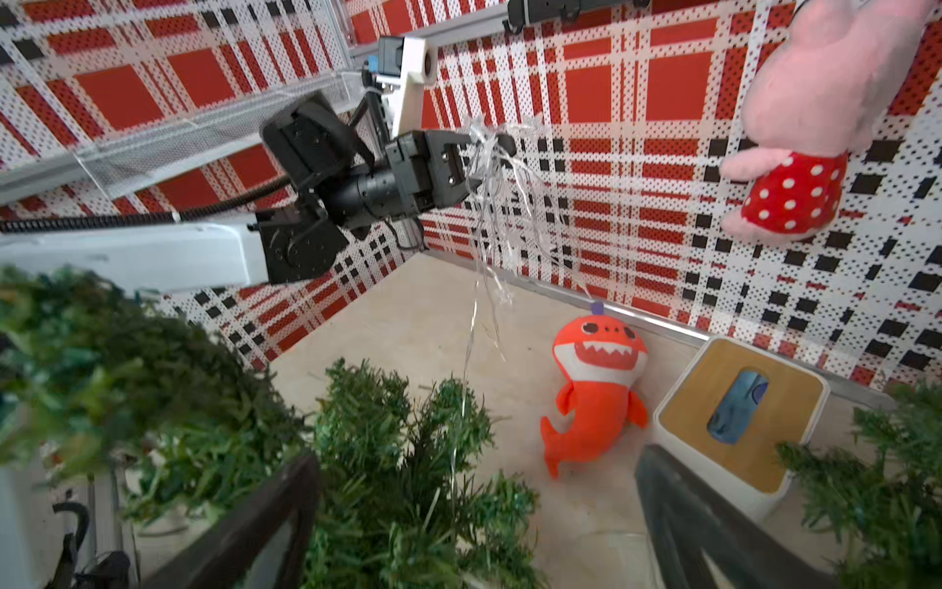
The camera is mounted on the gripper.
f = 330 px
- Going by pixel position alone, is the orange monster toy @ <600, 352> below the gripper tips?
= no
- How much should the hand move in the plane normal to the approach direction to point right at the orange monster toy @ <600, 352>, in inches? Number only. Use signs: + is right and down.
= [6.6, 7.2]
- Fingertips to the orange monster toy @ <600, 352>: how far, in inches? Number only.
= 15.4
